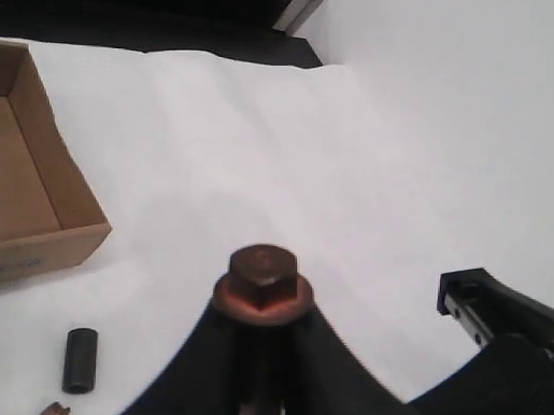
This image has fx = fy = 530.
[INFO] depth gap the point at (450, 348) vs the point at (171, 337): 22.2 centimetres
[INFO] depth gap the point at (523, 395) vs the point at (339, 380): 8.8 centimetres
[INFO] depth gap the point at (457, 82) vs the point at (160, 102): 18.4 centimetres
[INFO] the point at (22, 315) depth value: 30.9 centimetres
[INFO] spatial distance the point at (160, 102) to the point at (171, 337): 22.4 centimetres
